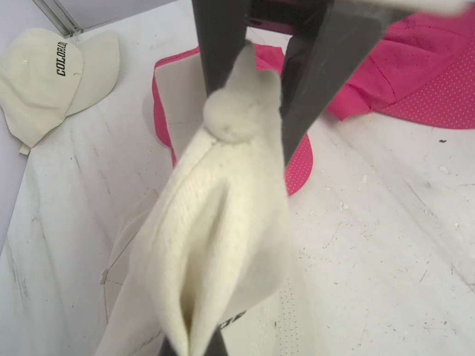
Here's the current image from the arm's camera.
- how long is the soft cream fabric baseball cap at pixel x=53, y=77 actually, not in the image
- 24.5 cm
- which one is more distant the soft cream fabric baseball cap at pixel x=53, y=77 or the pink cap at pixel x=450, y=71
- the soft cream fabric baseball cap
